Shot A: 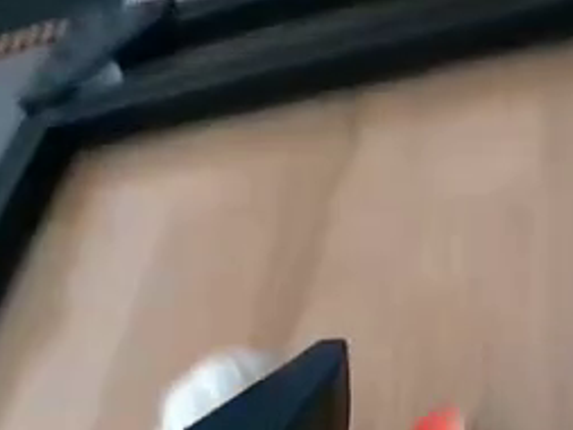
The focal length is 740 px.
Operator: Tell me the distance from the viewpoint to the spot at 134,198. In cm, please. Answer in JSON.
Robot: {"result_cm": 27.3}
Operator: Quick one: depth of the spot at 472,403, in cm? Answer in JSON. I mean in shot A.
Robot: {"result_cm": 16.2}
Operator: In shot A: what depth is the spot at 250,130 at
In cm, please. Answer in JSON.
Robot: {"result_cm": 26.7}
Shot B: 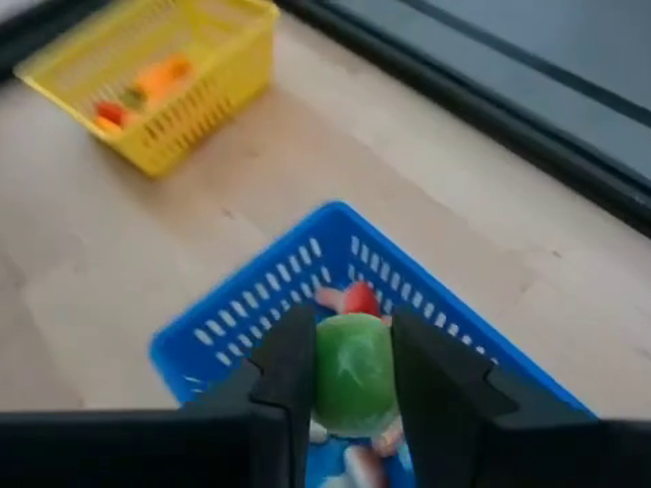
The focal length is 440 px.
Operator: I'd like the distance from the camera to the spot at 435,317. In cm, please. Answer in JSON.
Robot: {"result_cm": 20.1}
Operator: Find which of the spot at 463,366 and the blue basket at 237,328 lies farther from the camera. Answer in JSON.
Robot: {"result": "blue basket at 237,328"}
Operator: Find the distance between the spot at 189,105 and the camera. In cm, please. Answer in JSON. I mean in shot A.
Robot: {"result_cm": 28.3}
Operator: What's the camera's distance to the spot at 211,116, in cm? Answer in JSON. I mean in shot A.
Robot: {"result_cm": 28.1}
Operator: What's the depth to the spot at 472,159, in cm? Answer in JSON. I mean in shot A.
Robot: {"result_cm": 20.8}
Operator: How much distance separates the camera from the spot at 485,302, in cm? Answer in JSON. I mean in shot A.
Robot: {"result_cm": 17.7}
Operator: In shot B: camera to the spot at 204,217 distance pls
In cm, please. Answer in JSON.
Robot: {"result_cm": 29.1}
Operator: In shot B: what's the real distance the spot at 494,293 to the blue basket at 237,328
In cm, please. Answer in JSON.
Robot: {"result_cm": 14.0}
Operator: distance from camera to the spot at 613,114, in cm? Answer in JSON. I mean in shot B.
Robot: {"result_cm": 125.2}
